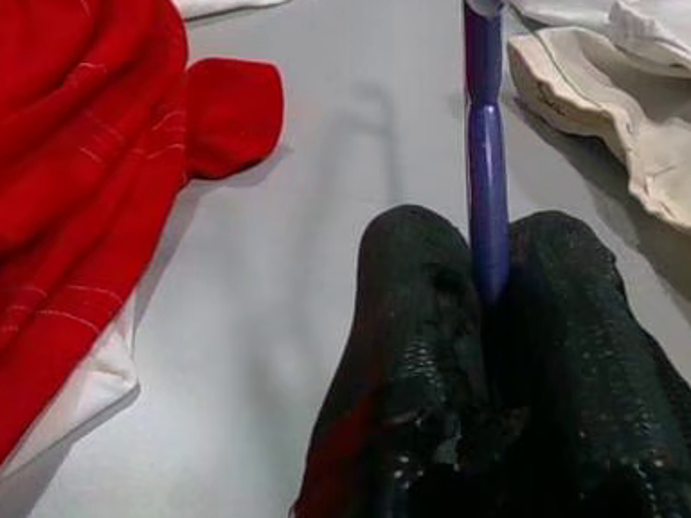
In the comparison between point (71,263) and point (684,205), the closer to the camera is point (71,263).
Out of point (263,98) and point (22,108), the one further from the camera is point (263,98).
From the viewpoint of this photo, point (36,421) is 21cm away.
